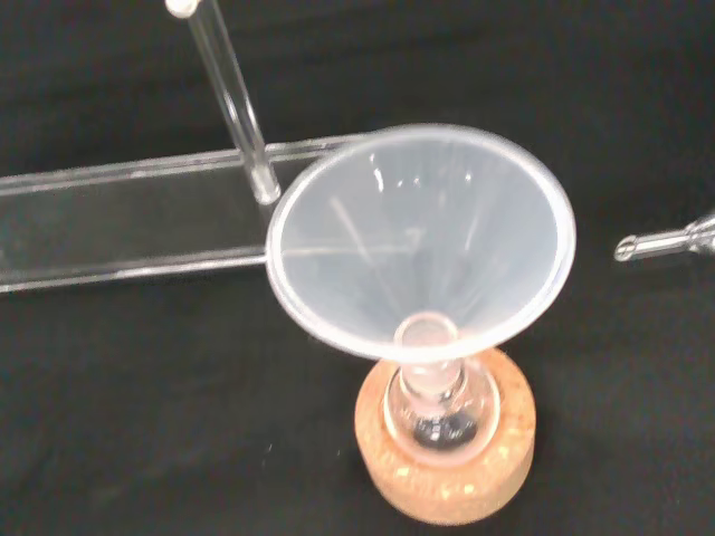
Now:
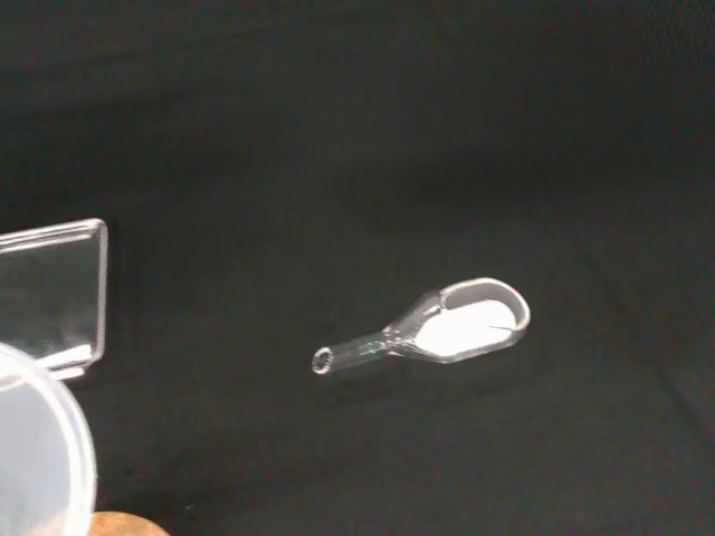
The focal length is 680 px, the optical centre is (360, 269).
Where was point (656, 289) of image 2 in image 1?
out of view
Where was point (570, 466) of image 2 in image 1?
out of view
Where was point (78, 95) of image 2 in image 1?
[387, 31]
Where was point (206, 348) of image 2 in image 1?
hidden
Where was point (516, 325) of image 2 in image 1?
out of view
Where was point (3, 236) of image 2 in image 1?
[337, 137]
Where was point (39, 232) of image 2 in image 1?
[365, 136]
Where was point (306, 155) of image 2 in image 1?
[596, 81]
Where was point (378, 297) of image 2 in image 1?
[672, 201]
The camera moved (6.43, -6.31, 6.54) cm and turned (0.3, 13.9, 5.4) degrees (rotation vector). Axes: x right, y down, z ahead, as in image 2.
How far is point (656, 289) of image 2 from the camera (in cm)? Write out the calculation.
Match in image 1: out of view, so can't triangulate
Estimated depth ≈ 35.5 cm
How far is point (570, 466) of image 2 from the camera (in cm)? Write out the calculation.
Match in image 1: out of view, so can't triangulate
Estimated depth ≈ 29.7 cm
